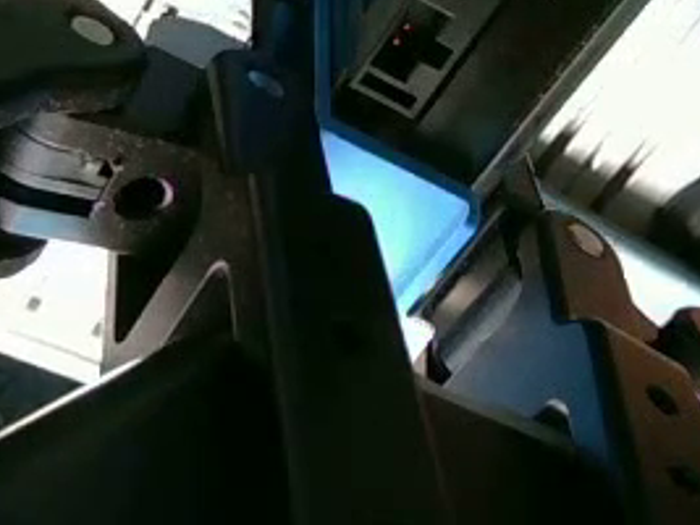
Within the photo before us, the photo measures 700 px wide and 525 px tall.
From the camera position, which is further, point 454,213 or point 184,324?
point 454,213

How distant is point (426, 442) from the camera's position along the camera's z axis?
80 mm

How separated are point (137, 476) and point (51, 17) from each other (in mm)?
51

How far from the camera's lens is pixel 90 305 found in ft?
1.952

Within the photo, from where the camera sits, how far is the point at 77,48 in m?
0.100

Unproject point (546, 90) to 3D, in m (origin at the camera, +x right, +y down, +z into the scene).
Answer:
(0.025, -0.022, 0.132)

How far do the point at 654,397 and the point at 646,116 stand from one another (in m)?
0.438

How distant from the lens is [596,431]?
0.096 metres

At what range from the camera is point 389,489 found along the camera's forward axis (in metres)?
0.074

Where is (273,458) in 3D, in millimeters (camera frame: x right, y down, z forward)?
(-5, 13, 74)

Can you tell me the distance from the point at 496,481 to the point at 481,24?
6.2cm

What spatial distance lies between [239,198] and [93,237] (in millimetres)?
22

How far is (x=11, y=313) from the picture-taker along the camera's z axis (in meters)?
0.596

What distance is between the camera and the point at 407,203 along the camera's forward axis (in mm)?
136

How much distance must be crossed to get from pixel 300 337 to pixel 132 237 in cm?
3.7

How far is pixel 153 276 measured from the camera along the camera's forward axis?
0.114m

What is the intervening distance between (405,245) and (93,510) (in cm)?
7.7

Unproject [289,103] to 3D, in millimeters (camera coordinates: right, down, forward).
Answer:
(-7, -18, 114)

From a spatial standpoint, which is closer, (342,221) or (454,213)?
(342,221)

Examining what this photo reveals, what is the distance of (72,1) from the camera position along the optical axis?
0.106 m

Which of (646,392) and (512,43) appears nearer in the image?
(646,392)
